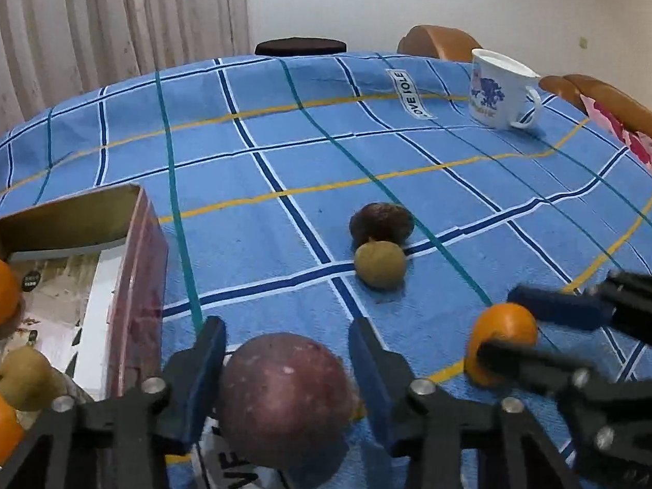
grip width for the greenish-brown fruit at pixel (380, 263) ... 1.1 in
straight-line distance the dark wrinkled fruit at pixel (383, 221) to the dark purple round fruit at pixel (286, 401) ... 4.5 in
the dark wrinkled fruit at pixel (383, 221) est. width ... 0.8 in
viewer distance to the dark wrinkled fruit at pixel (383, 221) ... 6.6 in
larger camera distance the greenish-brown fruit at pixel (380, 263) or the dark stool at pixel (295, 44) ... the dark stool
